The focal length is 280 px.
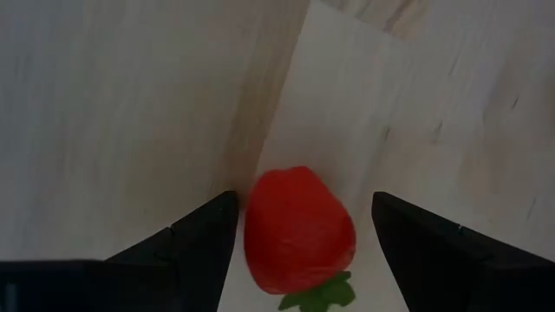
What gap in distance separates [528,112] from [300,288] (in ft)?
0.463

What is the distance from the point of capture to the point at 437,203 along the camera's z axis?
13.7 cm

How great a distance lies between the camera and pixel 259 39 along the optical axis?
0.339 ft

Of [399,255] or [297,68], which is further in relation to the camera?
[297,68]

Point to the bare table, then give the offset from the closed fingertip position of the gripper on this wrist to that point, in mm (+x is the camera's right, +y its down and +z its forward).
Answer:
(104, 113), offset (-71, -35, -13)

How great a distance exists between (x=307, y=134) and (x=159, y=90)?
58mm

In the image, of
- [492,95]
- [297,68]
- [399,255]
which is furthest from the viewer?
[492,95]

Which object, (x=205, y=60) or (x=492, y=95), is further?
(x=492, y=95)

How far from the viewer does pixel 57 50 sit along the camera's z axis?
90 mm

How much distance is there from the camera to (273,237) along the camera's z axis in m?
0.094

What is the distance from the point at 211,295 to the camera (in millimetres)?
78

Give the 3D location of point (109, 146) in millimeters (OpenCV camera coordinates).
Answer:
(-60, -4, 99)

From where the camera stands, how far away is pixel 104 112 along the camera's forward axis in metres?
0.097

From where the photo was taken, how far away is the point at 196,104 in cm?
10.3

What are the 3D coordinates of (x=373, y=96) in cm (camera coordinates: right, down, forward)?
(3.9, -2.6, 11.8)

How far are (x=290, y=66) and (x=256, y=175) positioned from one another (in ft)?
0.147

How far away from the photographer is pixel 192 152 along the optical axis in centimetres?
10.6

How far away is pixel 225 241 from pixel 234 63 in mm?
63
